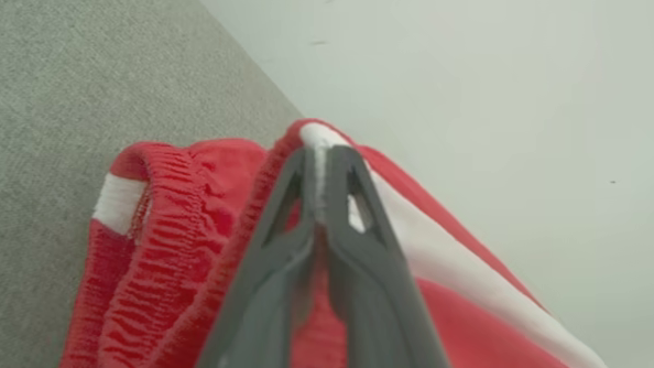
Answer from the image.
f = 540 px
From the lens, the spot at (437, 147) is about 0.636 meters away.
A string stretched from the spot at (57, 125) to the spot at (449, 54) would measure 0.446 meters.
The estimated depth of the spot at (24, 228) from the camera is 0.166 meters.
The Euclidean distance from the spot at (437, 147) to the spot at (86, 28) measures 0.472 meters.
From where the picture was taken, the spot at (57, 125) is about 0.193 meters away.
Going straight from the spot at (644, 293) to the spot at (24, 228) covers 0.884 meters.
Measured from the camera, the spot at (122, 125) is 0.225 meters away.
